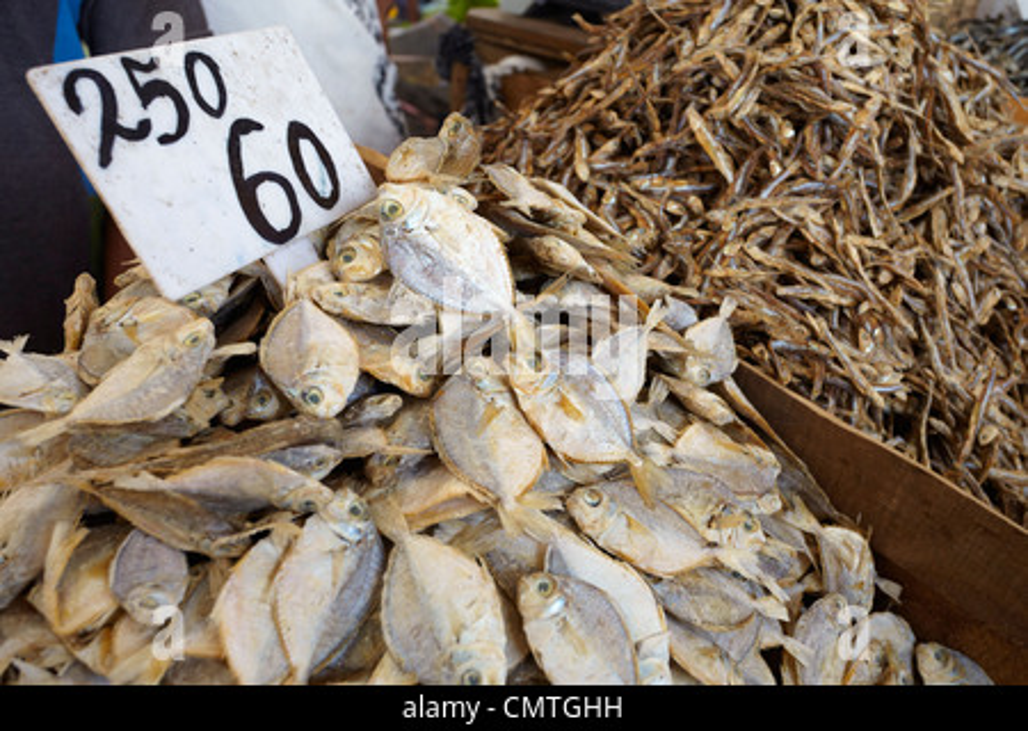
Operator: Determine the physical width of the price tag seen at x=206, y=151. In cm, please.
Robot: Roughly 13.1 cm.
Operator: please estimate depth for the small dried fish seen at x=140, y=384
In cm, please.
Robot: Close to 34.3 cm.
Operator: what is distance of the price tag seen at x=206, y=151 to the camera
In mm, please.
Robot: About 392 mm from the camera.
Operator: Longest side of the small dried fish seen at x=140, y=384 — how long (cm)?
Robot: close to 8.9 cm
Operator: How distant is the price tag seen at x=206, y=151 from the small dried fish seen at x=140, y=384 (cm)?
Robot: That's roughly 12.1 cm.
